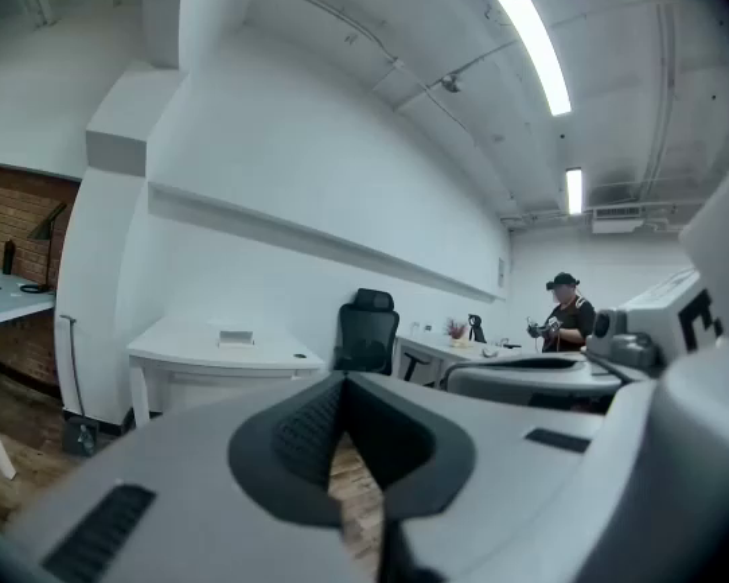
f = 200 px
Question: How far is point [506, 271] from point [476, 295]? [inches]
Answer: 58.5 in

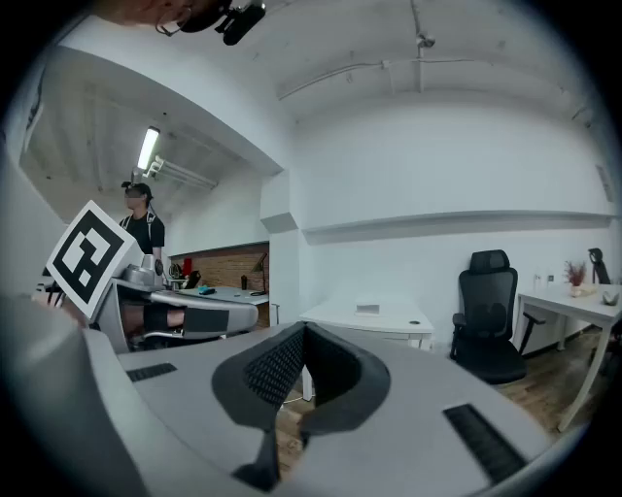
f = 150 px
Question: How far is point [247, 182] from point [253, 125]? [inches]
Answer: 41.0 in

